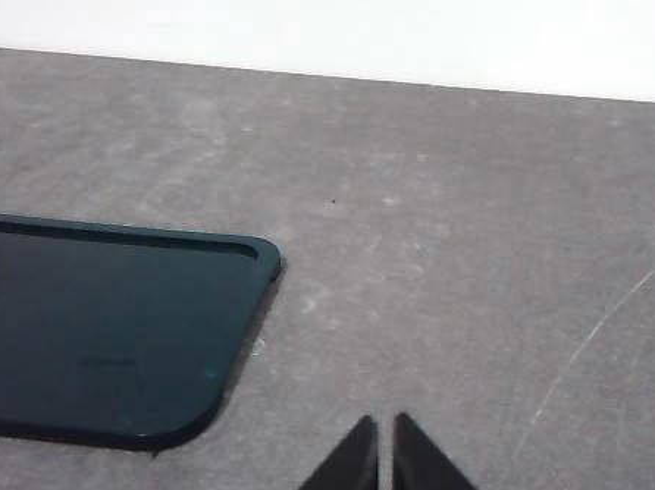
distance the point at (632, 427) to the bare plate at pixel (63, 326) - 27 centimetres
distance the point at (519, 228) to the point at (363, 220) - 10 centimetres
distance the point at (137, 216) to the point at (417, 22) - 37 centimetres
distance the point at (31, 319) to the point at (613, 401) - 28 centimetres
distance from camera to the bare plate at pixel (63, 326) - 33 centimetres
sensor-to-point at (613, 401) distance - 29 centimetres
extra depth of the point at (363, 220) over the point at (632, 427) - 16 centimetres
